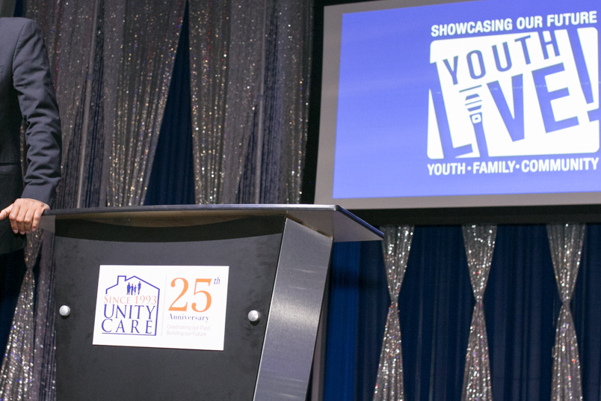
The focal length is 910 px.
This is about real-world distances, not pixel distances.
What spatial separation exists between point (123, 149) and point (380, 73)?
1.65m

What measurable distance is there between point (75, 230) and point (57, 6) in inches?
163

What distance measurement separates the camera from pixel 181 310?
1.88 m

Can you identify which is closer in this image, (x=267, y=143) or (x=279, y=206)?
(x=279, y=206)

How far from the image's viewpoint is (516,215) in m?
4.89

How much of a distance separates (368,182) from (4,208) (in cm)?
334

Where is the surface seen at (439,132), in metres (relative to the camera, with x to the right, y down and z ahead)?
(0.77, -0.38, 5.13)

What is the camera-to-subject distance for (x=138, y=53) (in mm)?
5764

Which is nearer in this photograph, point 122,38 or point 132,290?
point 132,290

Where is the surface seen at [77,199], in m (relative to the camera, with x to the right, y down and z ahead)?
(-1.34, -0.01, 5.38)

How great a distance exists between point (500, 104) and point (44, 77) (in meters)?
3.35

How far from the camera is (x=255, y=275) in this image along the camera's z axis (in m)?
1.82

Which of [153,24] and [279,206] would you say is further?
[153,24]

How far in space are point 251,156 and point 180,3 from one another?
119cm

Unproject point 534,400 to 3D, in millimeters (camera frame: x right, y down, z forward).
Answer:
(1200, 1032, 4833)

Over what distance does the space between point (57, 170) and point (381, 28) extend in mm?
3624

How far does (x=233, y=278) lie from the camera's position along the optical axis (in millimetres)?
1834

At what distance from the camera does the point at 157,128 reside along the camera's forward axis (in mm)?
5621

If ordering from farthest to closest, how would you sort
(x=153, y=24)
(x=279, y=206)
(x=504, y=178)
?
1. (x=153, y=24)
2. (x=504, y=178)
3. (x=279, y=206)

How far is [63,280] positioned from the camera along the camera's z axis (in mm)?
1984

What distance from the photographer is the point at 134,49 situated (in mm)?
5766

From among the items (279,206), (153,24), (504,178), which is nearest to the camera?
(279,206)

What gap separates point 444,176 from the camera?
5063mm
